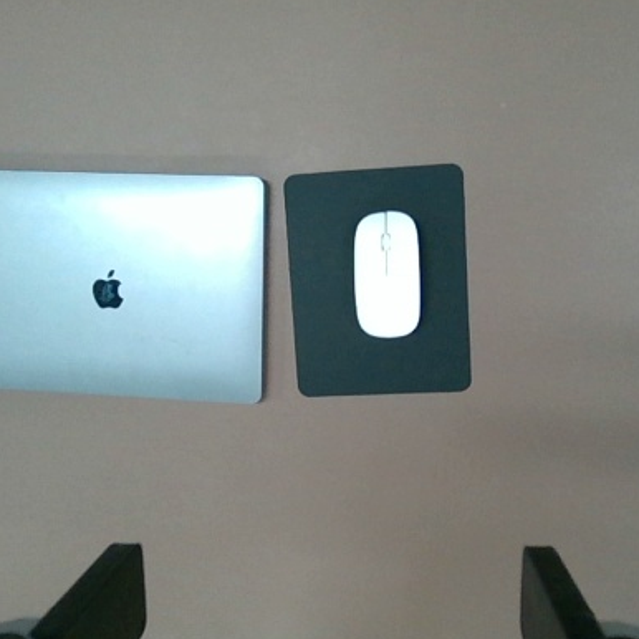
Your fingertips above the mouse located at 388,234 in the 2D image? No
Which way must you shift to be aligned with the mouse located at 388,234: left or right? Right
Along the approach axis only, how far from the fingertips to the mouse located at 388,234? Approx. 16.7 inches
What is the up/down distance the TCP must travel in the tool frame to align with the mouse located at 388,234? Up: 4.6 inches
